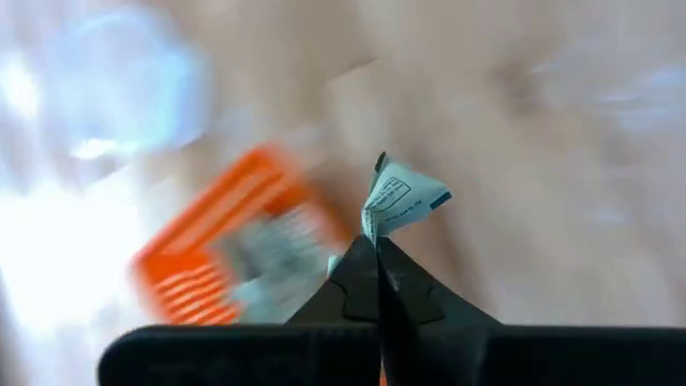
Relative to the camera, the orange bin at (232,255) sits at a depth of 0.210 m.
Between the surface at (136,18) and the surface at (525,293), the one more in the foreground is the surface at (525,293).
The camera depth at the surface at (431,76) is 0.211 m.
